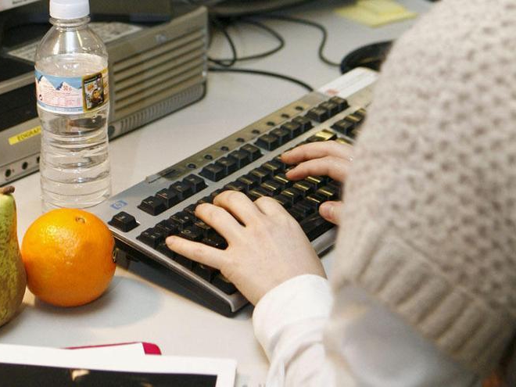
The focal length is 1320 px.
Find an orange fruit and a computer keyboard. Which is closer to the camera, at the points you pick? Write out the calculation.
Orange fruit: at (68, 257), depth: about 110.6 cm
Computer keyboard: at (240, 174), depth: about 127.8 cm
Depths: 110.6 < 127.8
Closer: orange fruit
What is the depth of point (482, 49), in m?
0.847
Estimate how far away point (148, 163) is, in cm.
138.7
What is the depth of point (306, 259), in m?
1.135
